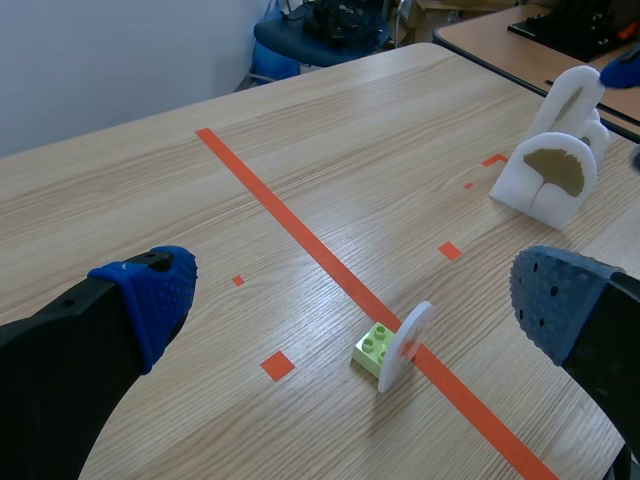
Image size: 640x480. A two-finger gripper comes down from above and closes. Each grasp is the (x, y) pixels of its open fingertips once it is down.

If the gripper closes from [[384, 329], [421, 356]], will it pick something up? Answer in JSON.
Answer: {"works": true}

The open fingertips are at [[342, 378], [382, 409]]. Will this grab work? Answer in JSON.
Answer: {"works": false, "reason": "misses"}

